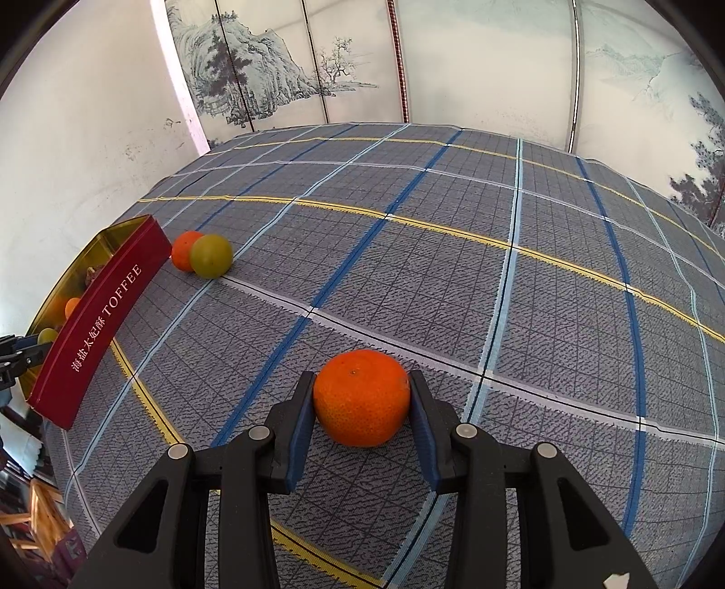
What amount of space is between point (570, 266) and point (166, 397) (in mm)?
292

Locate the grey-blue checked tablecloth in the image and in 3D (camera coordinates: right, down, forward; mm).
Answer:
(453, 272), at (60, -23, 173)

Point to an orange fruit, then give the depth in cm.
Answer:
[184,249], 20.1 cm

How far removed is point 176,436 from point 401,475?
123 millimetres

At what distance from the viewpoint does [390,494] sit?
3.82 inches

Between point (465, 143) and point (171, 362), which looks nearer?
point (171, 362)

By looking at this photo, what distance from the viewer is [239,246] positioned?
0.761 ft

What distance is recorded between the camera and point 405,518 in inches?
3.51

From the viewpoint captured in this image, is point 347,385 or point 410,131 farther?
point 410,131

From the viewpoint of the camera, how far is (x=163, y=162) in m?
1.272

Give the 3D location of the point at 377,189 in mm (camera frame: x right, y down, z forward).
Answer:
(17, -117, 259)

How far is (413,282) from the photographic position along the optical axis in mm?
172

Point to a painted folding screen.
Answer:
(363,59)

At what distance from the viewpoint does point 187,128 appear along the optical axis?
1309 mm

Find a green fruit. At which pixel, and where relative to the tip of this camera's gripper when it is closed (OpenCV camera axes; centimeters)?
(211,256), offset (-11.4, -7.5, 5.9)

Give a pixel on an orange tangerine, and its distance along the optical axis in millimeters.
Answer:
(361,398), 93 millimeters

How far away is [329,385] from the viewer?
3.88 inches

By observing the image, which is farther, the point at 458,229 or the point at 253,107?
the point at 253,107

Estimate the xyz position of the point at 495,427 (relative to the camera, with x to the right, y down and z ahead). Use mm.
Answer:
(61, 54, 107)

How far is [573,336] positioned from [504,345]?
48 millimetres

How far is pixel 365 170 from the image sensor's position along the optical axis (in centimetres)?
29.7

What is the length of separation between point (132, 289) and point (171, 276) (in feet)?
0.149
